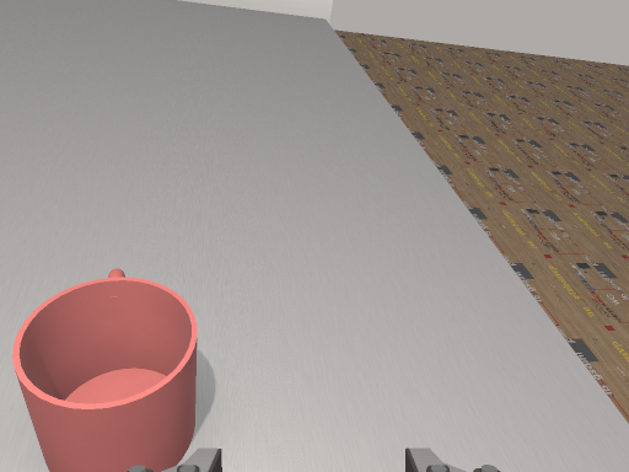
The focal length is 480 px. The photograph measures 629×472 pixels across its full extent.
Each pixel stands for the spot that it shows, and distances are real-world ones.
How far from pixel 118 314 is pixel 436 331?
0.27 meters

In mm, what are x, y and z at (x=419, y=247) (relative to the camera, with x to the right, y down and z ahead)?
(115, 13, 529)

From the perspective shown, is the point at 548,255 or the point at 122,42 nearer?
the point at 122,42

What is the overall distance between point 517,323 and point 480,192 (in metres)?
2.01

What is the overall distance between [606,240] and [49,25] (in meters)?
2.24

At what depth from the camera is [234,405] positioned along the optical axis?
0.34m

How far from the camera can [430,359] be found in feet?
1.32

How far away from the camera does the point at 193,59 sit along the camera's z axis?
0.89 metres

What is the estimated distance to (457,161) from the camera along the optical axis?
8.469ft

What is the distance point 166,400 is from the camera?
0.25 meters

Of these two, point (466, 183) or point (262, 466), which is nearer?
point (262, 466)

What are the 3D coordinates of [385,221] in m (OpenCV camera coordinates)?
(0.082, -0.016, 0.559)

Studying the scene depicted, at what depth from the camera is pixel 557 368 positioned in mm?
418

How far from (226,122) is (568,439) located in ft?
1.85

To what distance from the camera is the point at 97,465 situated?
256mm

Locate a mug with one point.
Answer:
(105, 364)

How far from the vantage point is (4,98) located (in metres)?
0.65

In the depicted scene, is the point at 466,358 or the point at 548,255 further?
the point at 548,255
